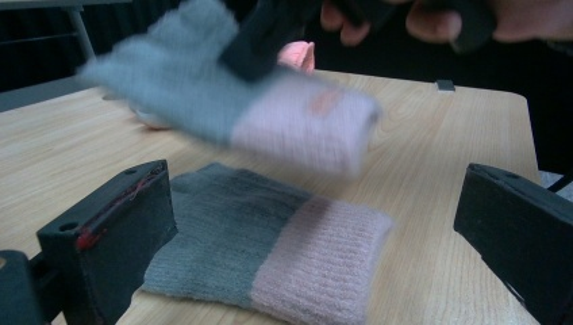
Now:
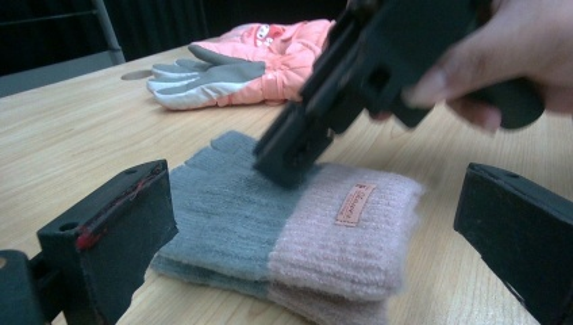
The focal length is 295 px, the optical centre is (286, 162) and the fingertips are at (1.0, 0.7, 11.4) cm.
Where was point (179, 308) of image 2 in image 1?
[163, 321]
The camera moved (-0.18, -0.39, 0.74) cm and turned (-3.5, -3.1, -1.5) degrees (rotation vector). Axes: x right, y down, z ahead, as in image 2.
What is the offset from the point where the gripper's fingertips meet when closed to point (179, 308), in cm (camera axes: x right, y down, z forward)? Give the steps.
Same point in image 1: (163, 321)
Lens distortion: small
With the camera's turn undone = (163, 321) rotated by (3.5, 3.1, 1.5) degrees = (181, 293)
Shift in y = 293 - 308 = -15 px
Pixels from centre = 293 - 162 = 131 px
Depth = (focal length * move down - pixels from centre * move ahead) / shift = (295 * (-0.39) - 131 * 0.74) / (-15) = (-115.05 - 96.94) / (-15) = -211.99 / (-15) = 14.1 cm
Right of the camera = (x - centre x) * depth / focal length = (179 - 286) * 14.1 / 295 = -5.1 cm
Down from the camera = (y - centre y) * depth / focal length = (308 - 162) * 14.1 / 295 = 7.0 cm
Offset = (right, down, depth) - fingertips = (-5.1, 7.0, 14.1) - (1.0, 0.7, 11.4) = (-6.1, 6.3, 2.7) cm
Between the fingers? no
